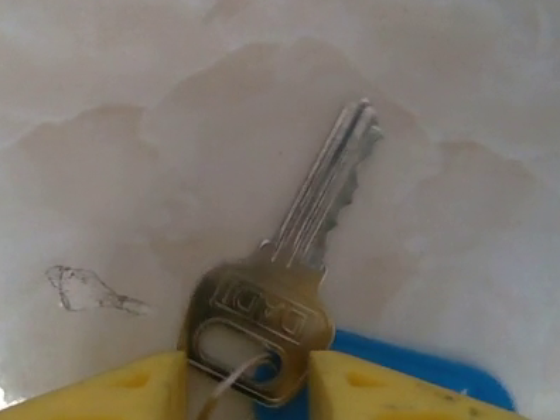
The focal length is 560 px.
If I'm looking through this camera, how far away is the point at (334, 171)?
about 0.095m

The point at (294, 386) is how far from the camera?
about 0.099m

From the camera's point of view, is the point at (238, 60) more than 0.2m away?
no

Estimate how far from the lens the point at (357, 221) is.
about 0.097m

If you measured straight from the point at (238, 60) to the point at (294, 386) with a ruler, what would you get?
about 0.056m

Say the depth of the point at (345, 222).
about 0.096m

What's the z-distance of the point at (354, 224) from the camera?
about 0.097m

